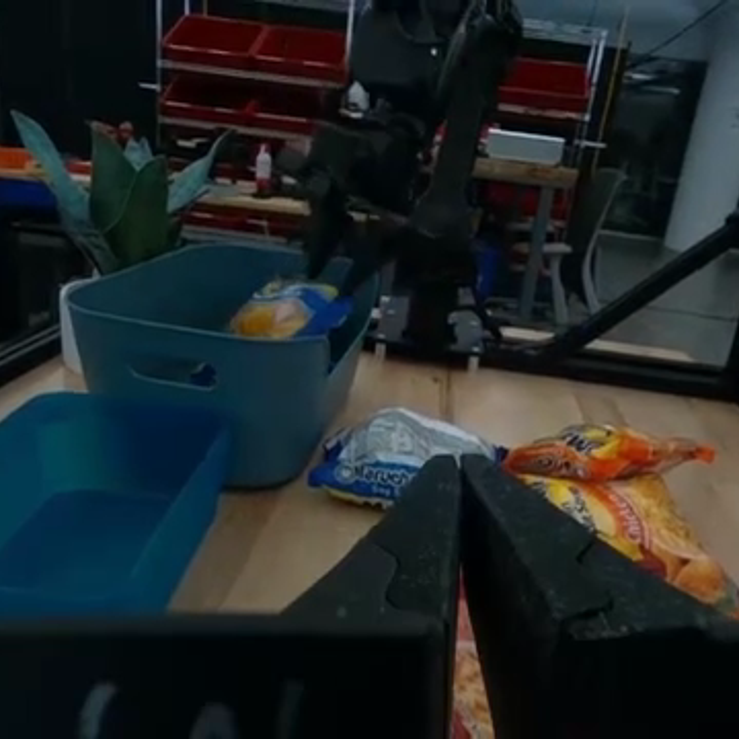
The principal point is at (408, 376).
<question>Determine where the orange noodle packet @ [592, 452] lies with respect to the gripper's fingertips, reporting x, y, z in cm with camera axes x forward, y left, z up.</question>
<answer>36.7, -12.3, -3.7</answer>
